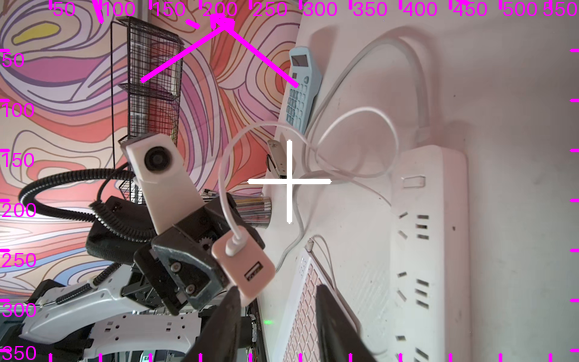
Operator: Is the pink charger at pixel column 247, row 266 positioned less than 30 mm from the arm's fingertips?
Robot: no
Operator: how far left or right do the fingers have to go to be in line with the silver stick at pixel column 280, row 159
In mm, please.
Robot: left: 2 mm
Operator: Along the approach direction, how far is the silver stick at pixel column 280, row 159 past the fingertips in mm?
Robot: approx. 385 mm
